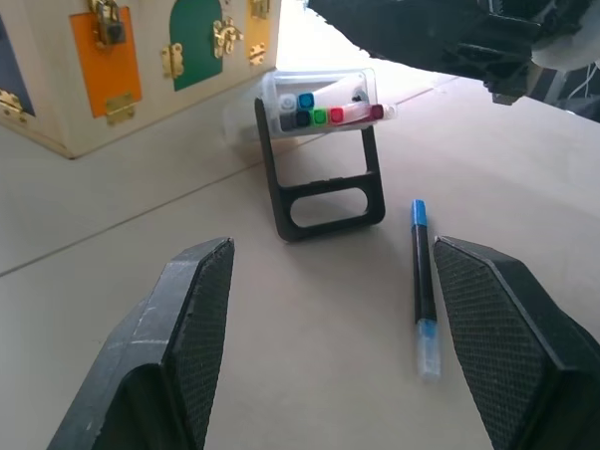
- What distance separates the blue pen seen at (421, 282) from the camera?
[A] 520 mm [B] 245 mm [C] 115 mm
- B
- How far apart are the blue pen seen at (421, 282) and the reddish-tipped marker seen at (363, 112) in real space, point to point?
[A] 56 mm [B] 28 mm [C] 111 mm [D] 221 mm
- C
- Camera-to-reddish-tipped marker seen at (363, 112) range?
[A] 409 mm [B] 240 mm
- B
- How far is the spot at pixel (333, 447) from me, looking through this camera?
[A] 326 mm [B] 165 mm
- B
